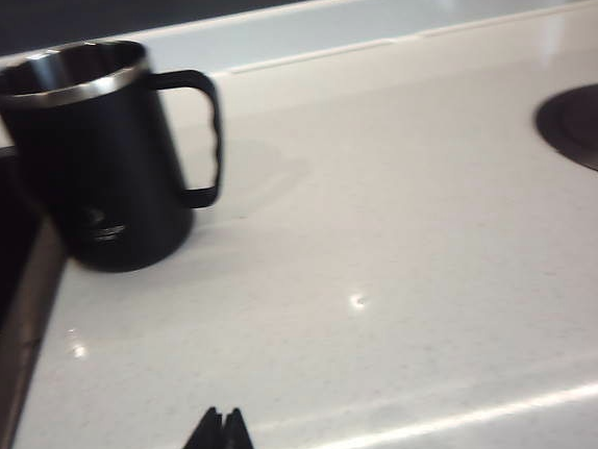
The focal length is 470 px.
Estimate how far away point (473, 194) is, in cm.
30.7
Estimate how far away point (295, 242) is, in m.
0.288
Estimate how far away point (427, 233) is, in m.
0.280
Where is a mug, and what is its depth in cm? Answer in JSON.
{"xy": [78, 105], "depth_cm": 21.8}
